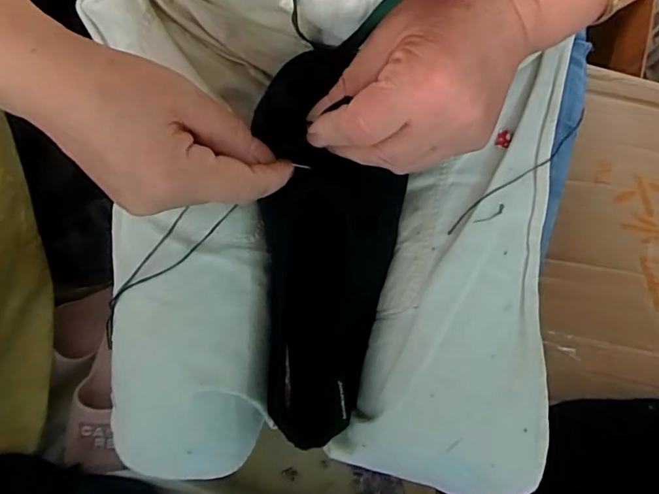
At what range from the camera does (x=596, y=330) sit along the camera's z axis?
18.52 inches

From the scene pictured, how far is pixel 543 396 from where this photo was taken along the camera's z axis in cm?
31.0

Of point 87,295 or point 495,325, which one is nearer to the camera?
point 495,325

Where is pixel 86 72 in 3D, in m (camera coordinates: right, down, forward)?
(-0.111, -0.080, 0.229)

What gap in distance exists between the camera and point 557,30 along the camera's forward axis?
0.826ft

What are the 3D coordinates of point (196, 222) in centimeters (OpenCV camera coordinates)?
(-8.7, -1.6, 32.7)

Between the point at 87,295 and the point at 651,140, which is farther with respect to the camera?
the point at 87,295

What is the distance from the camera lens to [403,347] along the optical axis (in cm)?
31.5

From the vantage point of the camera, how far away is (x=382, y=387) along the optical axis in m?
0.320

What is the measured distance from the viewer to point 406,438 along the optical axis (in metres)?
0.308

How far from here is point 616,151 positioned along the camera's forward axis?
499 millimetres

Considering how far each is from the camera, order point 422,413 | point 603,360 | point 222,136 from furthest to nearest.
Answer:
point 603,360 → point 422,413 → point 222,136

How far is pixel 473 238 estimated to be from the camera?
0.321 m

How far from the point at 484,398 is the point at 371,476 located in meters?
0.485

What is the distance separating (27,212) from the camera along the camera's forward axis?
0.610 m

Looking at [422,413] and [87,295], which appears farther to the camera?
[87,295]

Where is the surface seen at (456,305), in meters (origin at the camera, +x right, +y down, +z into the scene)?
(0.080, 0.037, 0.313)

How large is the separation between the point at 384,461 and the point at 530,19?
0.269m

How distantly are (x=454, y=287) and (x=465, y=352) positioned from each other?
4.1cm

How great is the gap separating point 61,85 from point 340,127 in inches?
5.09

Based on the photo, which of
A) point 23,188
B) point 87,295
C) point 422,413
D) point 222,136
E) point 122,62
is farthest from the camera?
point 87,295

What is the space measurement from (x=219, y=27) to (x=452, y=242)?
20.8 centimetres

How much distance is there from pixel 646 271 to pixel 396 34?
0.376 meters
